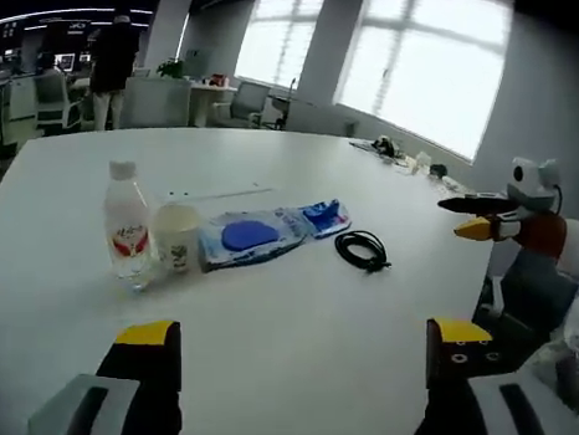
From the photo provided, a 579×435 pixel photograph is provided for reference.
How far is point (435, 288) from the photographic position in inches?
18.28

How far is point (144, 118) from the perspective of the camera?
135.1cm

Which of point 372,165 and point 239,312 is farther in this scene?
point 372,165

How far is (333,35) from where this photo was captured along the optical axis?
8.614ft

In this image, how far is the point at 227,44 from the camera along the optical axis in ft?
13.870

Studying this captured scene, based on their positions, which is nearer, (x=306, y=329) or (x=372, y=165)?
(x=306, y=329)

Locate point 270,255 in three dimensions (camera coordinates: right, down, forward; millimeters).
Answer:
(-33, 64, 442)

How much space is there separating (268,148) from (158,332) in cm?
98.3

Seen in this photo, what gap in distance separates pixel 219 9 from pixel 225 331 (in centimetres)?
637.3

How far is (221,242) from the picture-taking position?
0.431 meters

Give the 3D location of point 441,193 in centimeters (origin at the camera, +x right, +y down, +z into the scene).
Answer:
(79.6, -12.3, 120.4)

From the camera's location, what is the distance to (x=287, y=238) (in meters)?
0.492

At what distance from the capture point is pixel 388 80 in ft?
7.721

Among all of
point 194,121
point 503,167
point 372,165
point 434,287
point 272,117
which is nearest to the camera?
point 434,287

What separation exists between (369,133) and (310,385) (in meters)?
2.722

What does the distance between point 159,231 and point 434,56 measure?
2759 mm

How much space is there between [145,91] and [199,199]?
4.121 feet

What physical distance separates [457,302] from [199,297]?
483 millimetres

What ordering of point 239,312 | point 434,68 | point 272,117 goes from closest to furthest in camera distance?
point 239,312 → point 434,68 → point 272,117

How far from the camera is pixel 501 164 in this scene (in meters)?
1.672

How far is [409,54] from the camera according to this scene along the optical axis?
2.100 meters

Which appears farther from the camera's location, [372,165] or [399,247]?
[372,165]

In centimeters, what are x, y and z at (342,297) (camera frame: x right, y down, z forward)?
(8.3, 12.8, 39.8)
